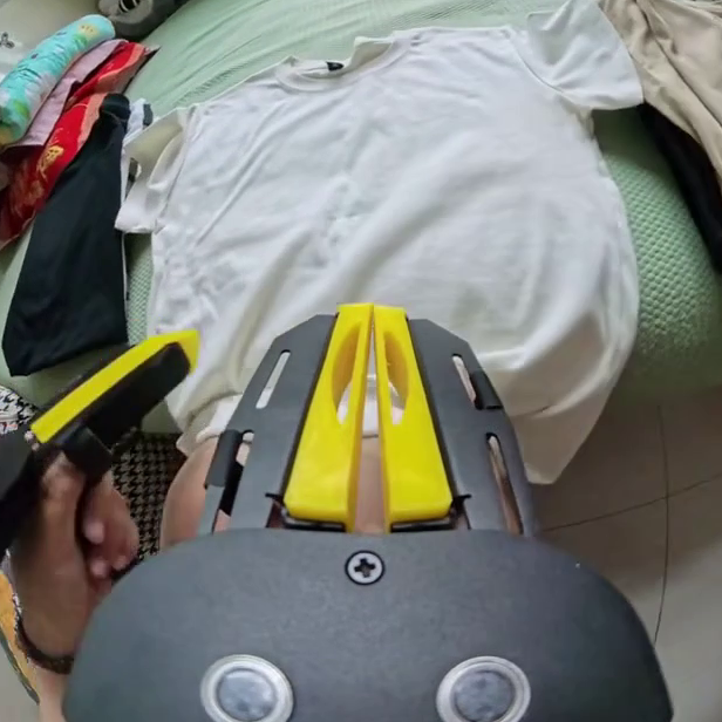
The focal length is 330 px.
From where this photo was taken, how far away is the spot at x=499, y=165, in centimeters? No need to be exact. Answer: 24 centimeters.
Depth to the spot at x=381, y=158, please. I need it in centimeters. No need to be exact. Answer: 28 centimeters.
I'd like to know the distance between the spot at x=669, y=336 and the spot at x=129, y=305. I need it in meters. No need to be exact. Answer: 0.58 meters.
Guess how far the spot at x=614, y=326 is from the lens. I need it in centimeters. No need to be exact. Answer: 20 centimeters.
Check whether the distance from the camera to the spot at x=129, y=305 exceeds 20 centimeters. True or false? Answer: True.
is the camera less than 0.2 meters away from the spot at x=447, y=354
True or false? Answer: True.
